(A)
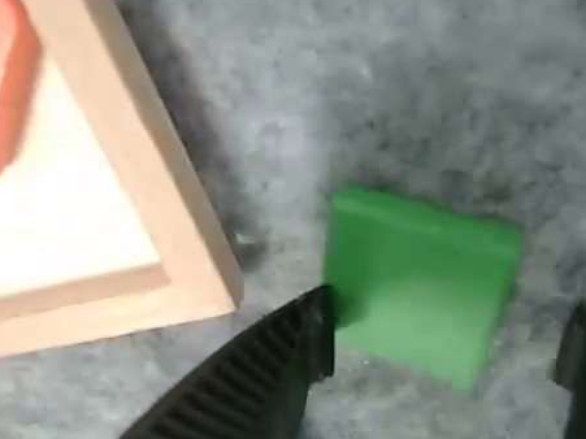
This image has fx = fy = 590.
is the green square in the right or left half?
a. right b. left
a. right
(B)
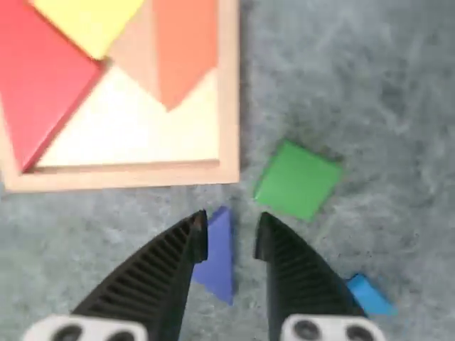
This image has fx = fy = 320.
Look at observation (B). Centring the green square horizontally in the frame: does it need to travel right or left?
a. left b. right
a. left
